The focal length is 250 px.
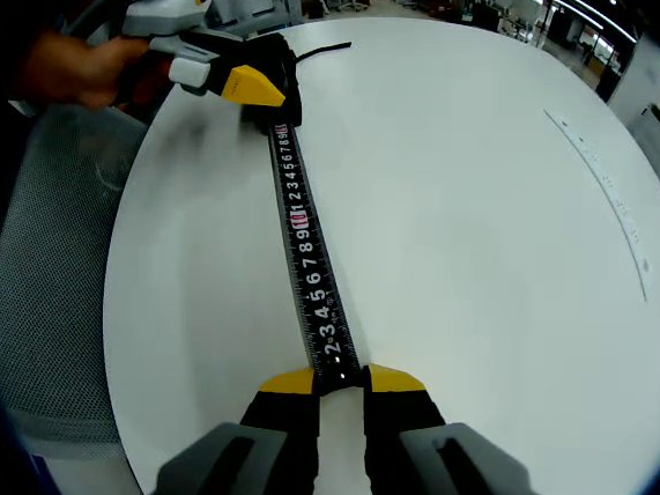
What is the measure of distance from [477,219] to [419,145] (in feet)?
0.259

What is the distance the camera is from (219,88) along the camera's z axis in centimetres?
14.6

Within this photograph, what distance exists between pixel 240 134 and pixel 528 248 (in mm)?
270

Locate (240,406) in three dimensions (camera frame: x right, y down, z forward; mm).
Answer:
(-55, 95, 118)

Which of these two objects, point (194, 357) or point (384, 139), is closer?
point (194, 357)

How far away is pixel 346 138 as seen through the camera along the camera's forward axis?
0.192m

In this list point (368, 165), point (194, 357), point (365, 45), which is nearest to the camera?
point (194, 357)

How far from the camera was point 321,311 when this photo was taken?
120 millimetres

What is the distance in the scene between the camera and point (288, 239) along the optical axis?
0.454ft

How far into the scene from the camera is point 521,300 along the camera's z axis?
123 mm

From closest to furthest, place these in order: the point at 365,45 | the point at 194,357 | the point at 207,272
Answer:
the point at 194,357 < the point at 207,272 < the point at 365,45

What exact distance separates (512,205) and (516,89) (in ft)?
0.841

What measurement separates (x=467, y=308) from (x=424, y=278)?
33 millimetres

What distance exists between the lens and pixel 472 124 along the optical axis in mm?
191

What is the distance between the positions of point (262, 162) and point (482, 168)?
0.604 ft

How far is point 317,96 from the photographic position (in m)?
0.224

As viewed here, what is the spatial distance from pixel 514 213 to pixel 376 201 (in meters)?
0.112

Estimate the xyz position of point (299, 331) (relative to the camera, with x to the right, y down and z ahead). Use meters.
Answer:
(-0.018, 0.048, 0.134)

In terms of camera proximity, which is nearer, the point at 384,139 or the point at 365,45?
the point at 384,139

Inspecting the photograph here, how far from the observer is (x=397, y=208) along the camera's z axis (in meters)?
0.159

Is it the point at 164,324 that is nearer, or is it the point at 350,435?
the point at 350,435

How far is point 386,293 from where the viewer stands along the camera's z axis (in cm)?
13.8

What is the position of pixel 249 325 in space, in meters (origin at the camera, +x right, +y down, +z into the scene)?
(-0.050, 0.047, 0.138)
